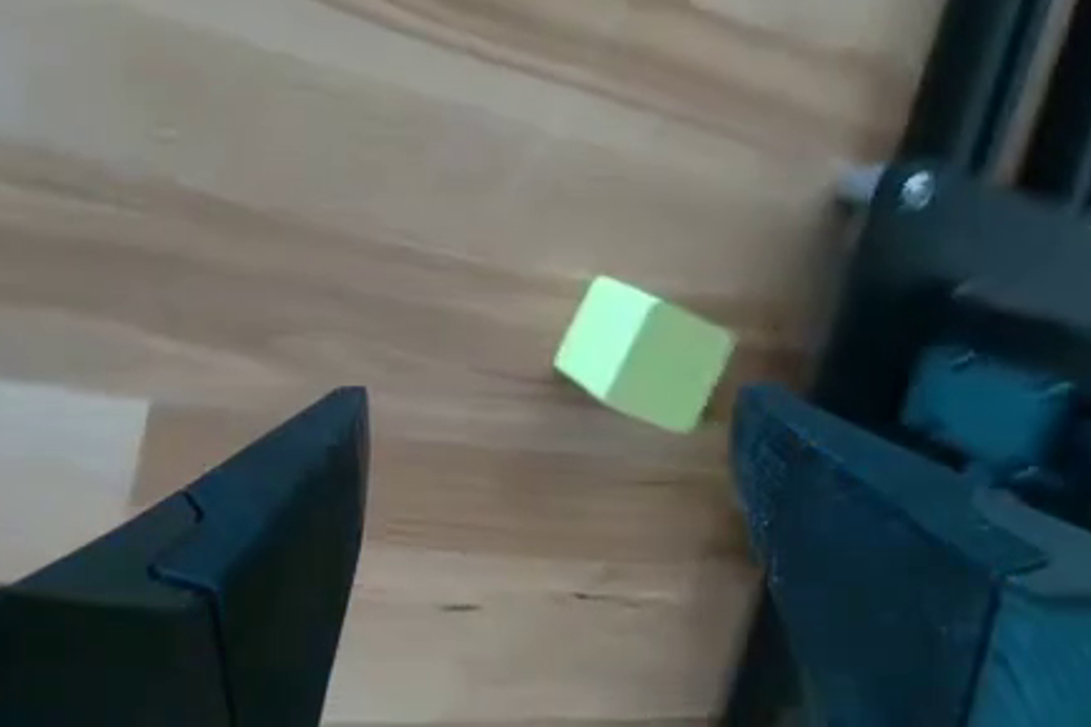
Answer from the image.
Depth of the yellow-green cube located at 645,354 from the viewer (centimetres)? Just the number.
20.7

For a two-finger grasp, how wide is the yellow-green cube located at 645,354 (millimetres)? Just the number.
30

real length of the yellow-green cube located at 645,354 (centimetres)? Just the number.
4.2

